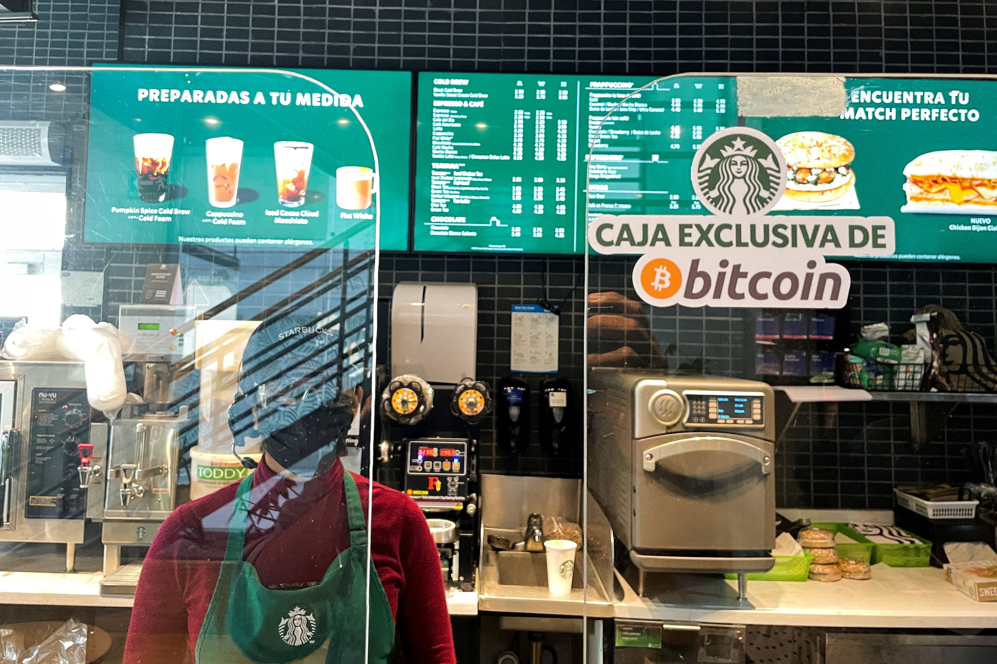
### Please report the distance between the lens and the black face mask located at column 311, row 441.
around 168.5 cm

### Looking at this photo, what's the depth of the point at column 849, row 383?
around 199.9 cm

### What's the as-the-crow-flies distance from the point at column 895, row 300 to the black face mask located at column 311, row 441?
around 137.0 cm

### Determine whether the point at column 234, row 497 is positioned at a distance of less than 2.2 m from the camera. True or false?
true

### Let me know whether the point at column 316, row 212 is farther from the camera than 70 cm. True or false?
true

